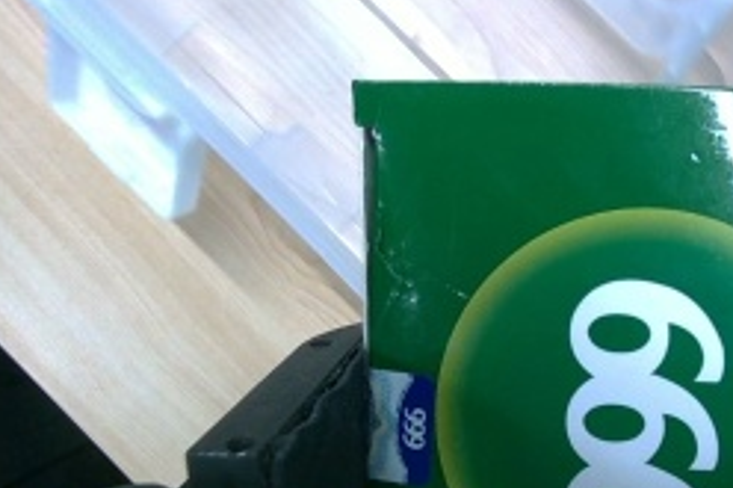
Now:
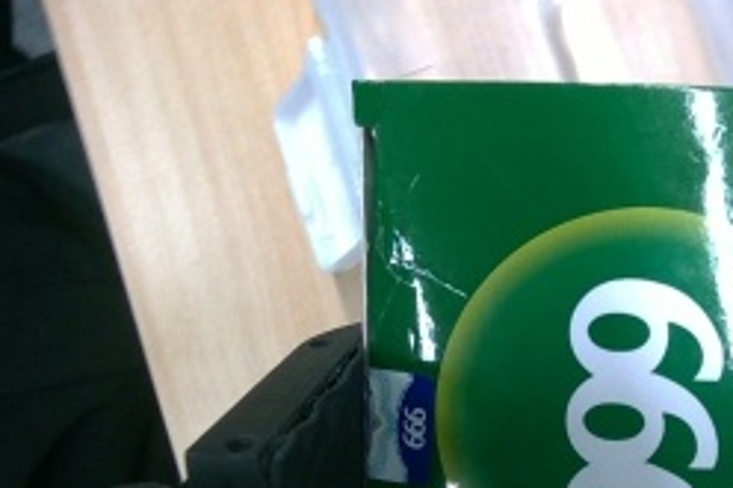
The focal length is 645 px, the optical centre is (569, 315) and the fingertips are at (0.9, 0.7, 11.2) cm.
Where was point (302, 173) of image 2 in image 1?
[105, 142]
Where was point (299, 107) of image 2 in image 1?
[74, 84]
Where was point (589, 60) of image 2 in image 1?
out of view
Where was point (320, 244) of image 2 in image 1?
[155, 199]
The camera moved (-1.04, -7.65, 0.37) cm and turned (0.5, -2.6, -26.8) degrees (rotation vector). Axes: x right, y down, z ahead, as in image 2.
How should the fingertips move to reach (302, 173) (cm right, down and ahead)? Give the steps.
In image 1: (105, 142)
Lens distortion: small
With the camera's turn undone = (105, 142) rotated by (-0.5, 2.6, 26.8) degrees = (270, -26)
Shift in y = -26 − 173 = -199 px
Pixels from centre = -26 − 315 = -341 px
Depth = (focal length × move down − pixels from centre × move ahead) ÷ shift = (645 × (-7.65) − (-341) × 0.37) ÷ (-199) = (-4934.25 − (-126.17)) ÷ (-199) = -4808.08 ÷ (-199) = 24.2 cm
Right of the camera = (x − centre x) × depth ÷ focal length = (302 − 569) × 24.2 ÷ 645 = -10.0 cm
Down from the camera = (y − centre y) × depth ÷ focal length = (173 − 315) × 24.2 ÷ 645 = -5.3 cm
Offset = (right, down, depth) − fingertips = (-10.0, -5.3, 24.2) − (0.9, 0.7, 11.2) = (-10.9, -6.0, 13.0) cm
Would the fingertips close on that exact spot? no
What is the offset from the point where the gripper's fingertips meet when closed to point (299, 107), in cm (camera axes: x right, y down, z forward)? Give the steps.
In image 1: (74, 84)
Lens distortion: small
With the camera's turn undone = (74, 84) rotated by (-0.5, 2.6, 26.8) degrees = (269, -89)
Shift in y = -89 − 107 = -196 px
Pixels from centre = -89 − 315 = -404 px
Depth = (focal length × move down − pixels from centre × move ahead) ÷ shift = (645 × (-7.65) − (-404) × 0.37) ÷ (-196) = (-4934.25 − (-149.48)) ÷ (-196) = -4784.77 ÷ (-196) = 24.4 cm
Right of the camera = (x − centre x) × depth ÷ focal length = (299 − 569) × 24.4 ÷ 645 = -10.2 cm
Down from the camera = (y − centre y) × depth ÷ focal length = (107 − 315) × 24.4 ÷ 645 = -7.9 cm
Offset = (right, down, depth) − fingertips = (-10.2, -7.9, 24.4) − (0.9, 0.7, 11.2) = (-11.1, -8.6, 13.2) cm
Would the fingertips close on that exact spot? no
